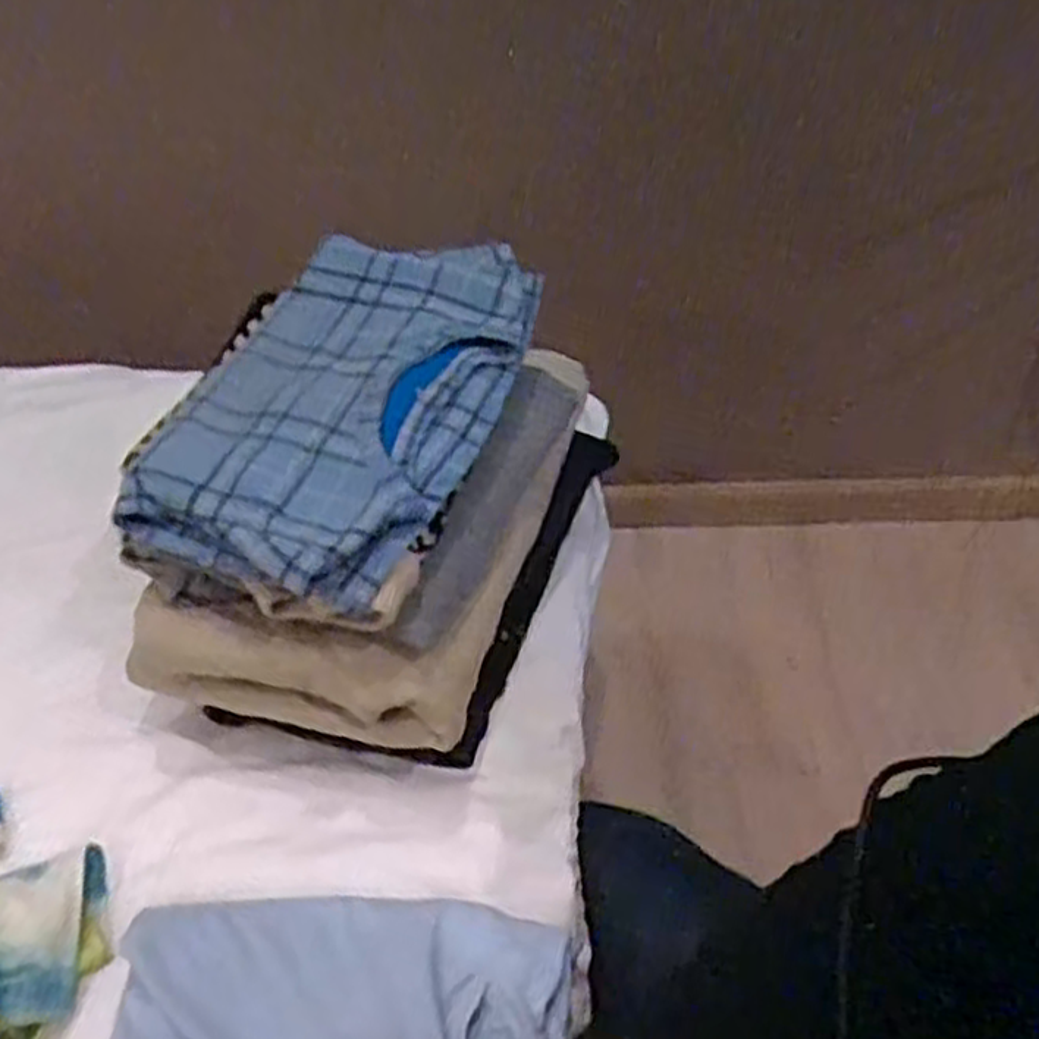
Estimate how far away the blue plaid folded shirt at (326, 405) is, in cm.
61.9
